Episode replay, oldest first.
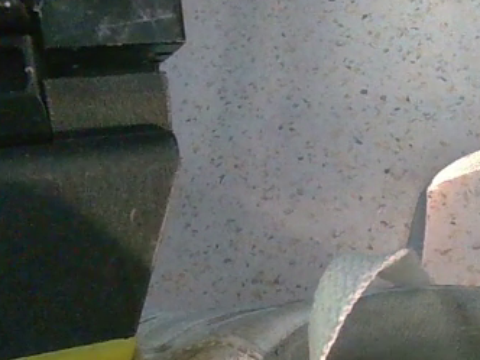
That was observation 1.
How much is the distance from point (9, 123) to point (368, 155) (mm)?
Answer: 191mm
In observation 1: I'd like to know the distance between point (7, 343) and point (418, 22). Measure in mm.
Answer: 257mm
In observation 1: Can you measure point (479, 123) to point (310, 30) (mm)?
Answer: 104mm
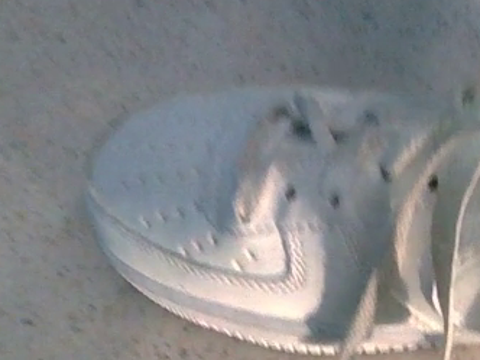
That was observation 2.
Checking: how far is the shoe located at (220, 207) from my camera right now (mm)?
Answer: 160mm
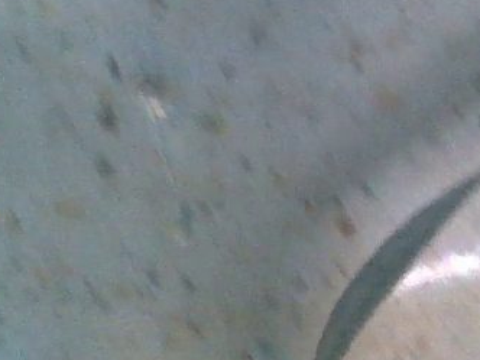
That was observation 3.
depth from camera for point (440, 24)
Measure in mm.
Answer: 77mm
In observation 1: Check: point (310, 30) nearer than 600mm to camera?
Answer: Yes
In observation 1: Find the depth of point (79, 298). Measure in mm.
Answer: 94mm
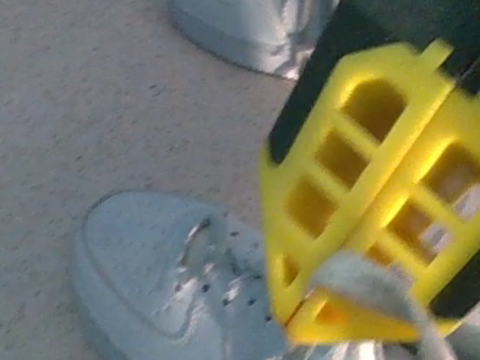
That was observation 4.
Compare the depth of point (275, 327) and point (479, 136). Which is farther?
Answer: Point (275, 327)
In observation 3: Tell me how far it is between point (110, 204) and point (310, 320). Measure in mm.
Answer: 38mm
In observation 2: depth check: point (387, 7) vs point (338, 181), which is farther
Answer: Point (387, 7)
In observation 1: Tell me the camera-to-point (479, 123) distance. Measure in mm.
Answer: 249mm
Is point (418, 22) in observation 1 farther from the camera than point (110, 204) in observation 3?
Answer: Yes
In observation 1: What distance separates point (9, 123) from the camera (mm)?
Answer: 87mm
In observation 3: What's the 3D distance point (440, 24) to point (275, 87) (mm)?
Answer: 24mm
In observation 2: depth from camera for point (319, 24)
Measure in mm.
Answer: 280mm
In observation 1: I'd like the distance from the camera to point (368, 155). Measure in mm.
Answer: 254mm
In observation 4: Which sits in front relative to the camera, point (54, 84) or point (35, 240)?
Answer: Point (35, 240)
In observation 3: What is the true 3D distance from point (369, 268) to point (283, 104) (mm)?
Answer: 31mm
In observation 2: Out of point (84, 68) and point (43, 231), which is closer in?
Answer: Point (43, 231)
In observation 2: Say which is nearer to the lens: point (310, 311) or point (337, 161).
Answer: Point (337, 161)
